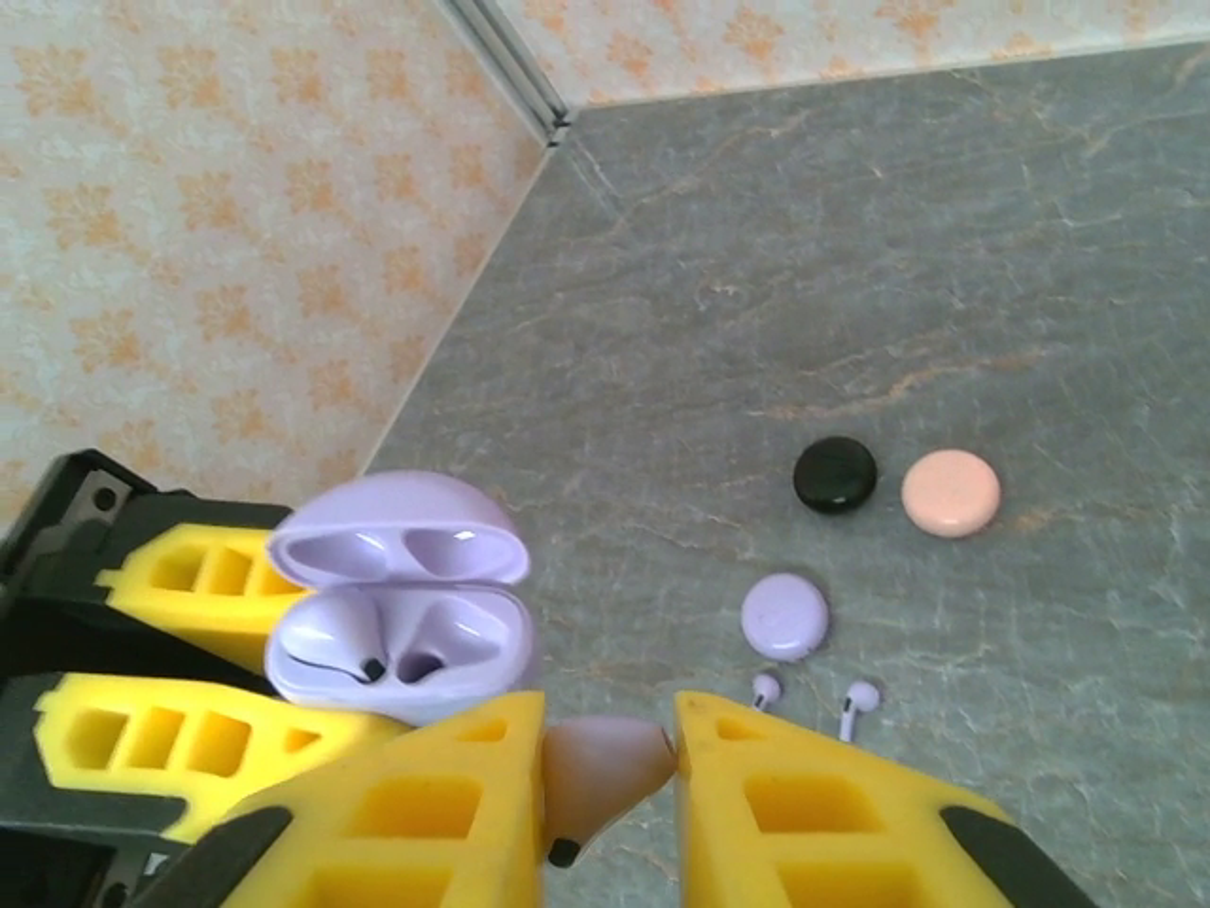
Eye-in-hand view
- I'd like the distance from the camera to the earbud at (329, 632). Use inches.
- Around 5.0 inches.
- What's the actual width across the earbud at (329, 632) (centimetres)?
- Around 1.8 centimetres.
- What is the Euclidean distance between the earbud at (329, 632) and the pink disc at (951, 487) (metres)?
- Around 0.356 metres.
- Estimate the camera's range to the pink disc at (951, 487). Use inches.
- Around 15.6 inches.
